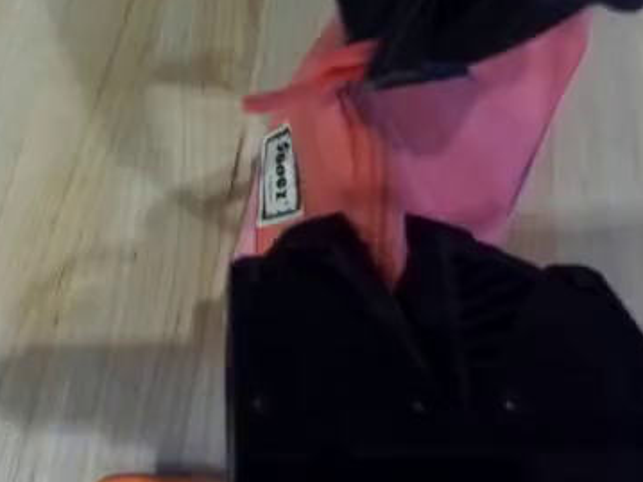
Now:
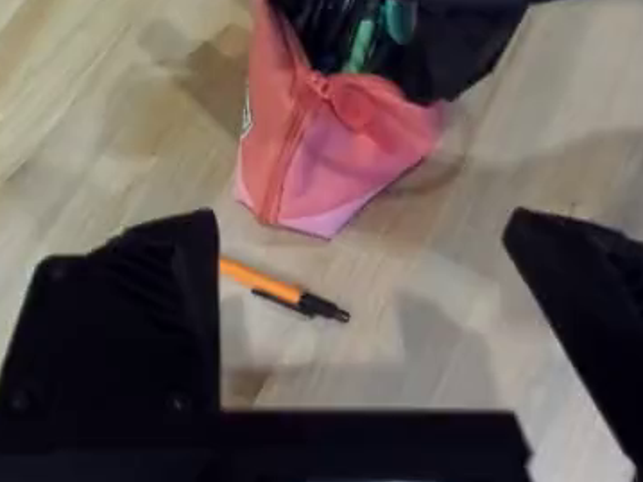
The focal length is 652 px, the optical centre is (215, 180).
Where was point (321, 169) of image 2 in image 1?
hidden
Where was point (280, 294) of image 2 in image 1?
out of view
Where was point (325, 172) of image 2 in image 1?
hidden
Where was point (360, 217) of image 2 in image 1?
hidden
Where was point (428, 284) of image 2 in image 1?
hidden
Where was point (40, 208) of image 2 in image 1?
out of view
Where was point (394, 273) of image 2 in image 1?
hidden
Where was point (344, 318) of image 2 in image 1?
out of view
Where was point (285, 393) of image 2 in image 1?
out of view
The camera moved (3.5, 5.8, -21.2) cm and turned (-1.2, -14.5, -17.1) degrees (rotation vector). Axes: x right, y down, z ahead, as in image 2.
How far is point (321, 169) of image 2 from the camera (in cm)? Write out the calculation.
In image 1: hidden, so can't triangulate
Depth ≈ 39.5 cm
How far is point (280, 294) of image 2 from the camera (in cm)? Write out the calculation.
In image 1: out of view, so can't triangulate
Depth ≈ 42.3 cm
